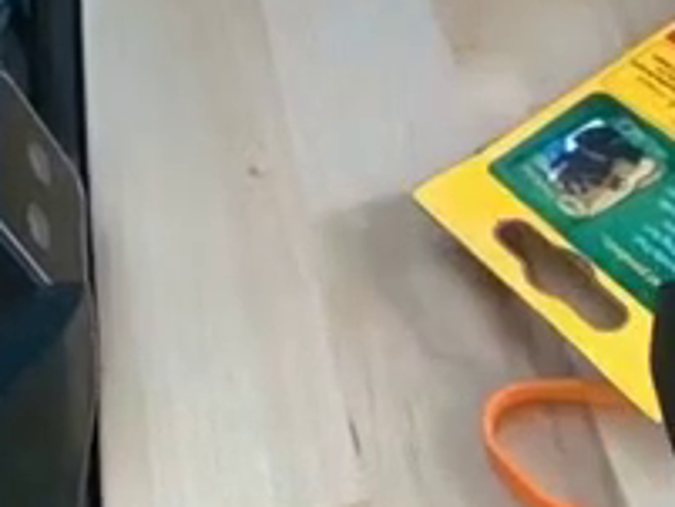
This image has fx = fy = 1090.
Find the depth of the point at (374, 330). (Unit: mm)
227 mm
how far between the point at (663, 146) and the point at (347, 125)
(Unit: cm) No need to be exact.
7 cm
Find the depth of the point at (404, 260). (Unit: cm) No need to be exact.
24 cm
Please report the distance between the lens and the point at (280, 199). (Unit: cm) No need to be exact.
25 cm
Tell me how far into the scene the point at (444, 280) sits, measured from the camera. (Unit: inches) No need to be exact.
9 in
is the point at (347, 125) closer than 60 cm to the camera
yes
